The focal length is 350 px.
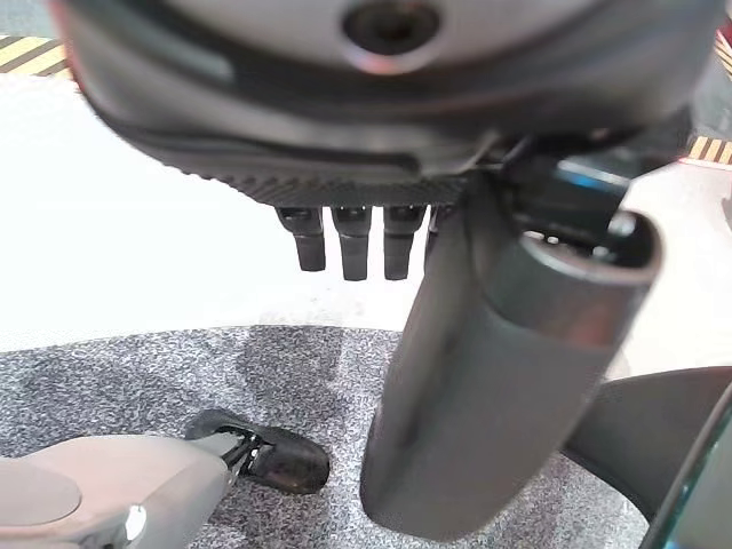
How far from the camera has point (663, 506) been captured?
0.690 ft

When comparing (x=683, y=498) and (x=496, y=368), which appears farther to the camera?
(x=683, y=498)

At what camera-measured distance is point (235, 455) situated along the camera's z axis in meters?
0.399

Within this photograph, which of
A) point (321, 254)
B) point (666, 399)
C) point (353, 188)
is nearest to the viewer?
point (353, 188)

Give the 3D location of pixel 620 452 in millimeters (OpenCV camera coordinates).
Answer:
(283, 196, 409)

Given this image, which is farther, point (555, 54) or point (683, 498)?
point (683, 498)

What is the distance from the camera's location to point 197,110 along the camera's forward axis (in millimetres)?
47

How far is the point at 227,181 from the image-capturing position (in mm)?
63

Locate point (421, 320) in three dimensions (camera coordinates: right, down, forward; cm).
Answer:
(0.7, 0.6, 6.4)

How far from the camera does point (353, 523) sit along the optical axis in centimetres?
48.7

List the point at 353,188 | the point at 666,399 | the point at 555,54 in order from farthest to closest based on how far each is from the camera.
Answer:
the point at 666,399 > the point at 353,188 > the point at 555,54

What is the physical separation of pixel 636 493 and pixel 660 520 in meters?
0.212

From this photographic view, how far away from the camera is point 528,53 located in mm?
42

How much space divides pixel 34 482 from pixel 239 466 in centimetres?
26.2

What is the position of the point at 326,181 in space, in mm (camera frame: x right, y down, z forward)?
(-11, -20, 66)

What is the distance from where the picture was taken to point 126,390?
0.455 meters

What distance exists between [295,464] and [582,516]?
507mm

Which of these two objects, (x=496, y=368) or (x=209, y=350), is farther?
(x=209, y=350)

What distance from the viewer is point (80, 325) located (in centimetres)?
45.7

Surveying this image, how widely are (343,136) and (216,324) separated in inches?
19.96

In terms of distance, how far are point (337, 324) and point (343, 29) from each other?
51.2 cm

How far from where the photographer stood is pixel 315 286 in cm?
54.4

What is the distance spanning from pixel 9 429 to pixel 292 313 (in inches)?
14.21
